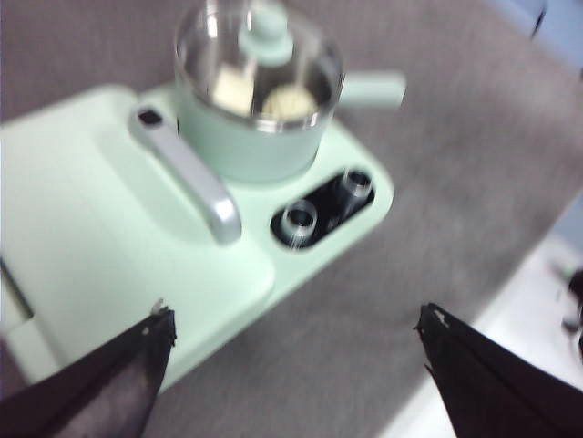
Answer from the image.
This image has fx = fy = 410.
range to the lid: 14.2 in
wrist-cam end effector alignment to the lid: Left 1.6 in / up 2.9 in
